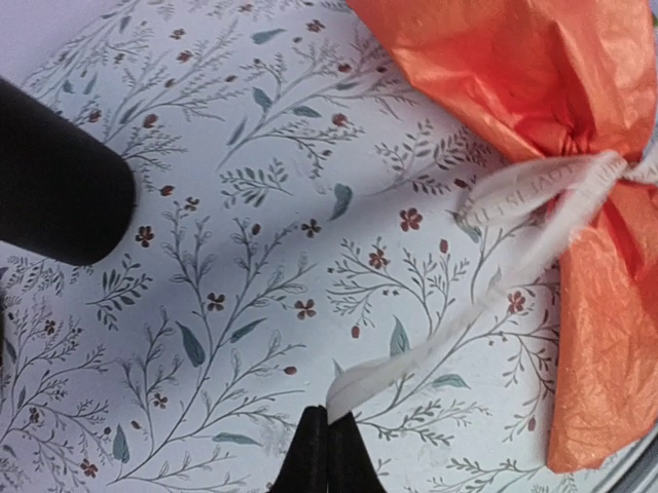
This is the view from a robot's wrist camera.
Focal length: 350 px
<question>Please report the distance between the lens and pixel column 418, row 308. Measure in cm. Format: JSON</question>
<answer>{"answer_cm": 22.2}</answer>
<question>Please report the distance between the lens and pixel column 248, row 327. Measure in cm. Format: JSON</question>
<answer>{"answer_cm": 22.6}</answer>
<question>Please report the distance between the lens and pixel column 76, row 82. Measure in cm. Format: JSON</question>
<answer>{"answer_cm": 29.2}</answer>
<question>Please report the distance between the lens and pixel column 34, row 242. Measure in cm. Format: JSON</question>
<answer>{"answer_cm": 17.4}</answer>
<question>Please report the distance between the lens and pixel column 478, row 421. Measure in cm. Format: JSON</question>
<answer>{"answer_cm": 20.2}</answer>
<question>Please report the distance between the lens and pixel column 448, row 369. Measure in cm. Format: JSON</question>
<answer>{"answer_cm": 21.2}</answer>
